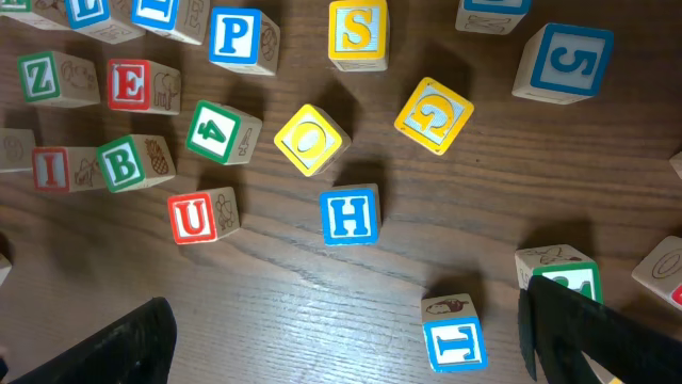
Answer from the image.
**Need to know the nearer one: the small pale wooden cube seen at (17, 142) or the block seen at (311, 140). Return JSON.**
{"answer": "block"}

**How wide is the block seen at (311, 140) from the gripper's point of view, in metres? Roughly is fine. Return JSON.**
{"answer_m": 0.03}

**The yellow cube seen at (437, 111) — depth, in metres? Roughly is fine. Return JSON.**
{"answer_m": 0.18}

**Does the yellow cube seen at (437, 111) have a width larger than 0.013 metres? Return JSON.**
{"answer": true}

